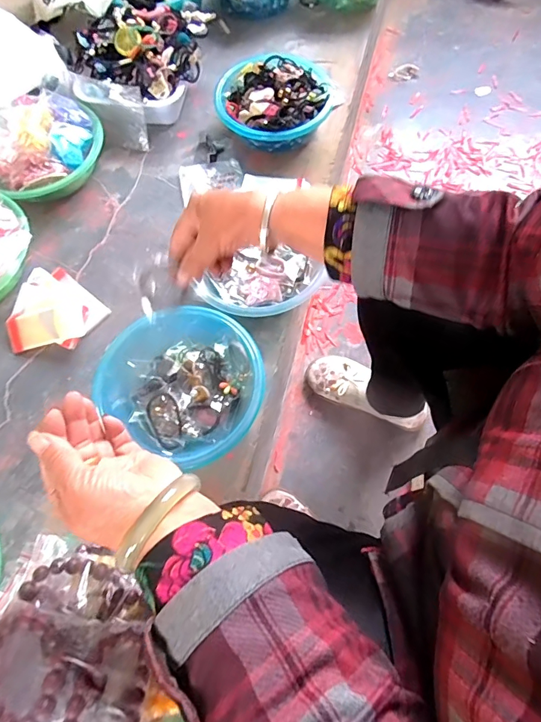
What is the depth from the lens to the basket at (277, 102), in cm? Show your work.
Opposite edges: (214, 103), (340, 103)
Actual span parallel to the image plane ≈ 25.3 cm
Span in the image = 340 - 214 = 126 px
Focal length ≈ 410 px
Depth = focal length × actual span / span in the image = 410 × 25.3 / 126 = 82.3 cm
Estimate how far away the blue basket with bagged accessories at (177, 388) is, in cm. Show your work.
Opposite edges: (122, 331), (246, 435)
Actual span parallel to the image plane ≈ 23.4 cm
Span in the image = √((246 - 122)² + (435 - 331)²) = 162 px
Depth = focal length × actual span / span in the image = 410 × 23.4 / 162 = 59.2 cm
